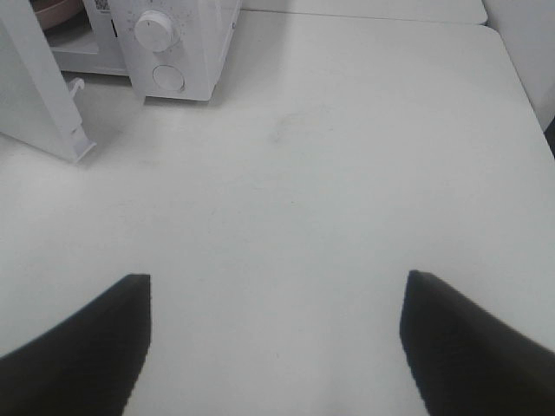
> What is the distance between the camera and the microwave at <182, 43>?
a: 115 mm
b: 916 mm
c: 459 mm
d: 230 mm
c
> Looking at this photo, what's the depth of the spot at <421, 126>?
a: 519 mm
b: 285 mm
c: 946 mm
a
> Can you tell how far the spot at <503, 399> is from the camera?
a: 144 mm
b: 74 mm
b
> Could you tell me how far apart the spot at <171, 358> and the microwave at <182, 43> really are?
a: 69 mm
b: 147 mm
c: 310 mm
c
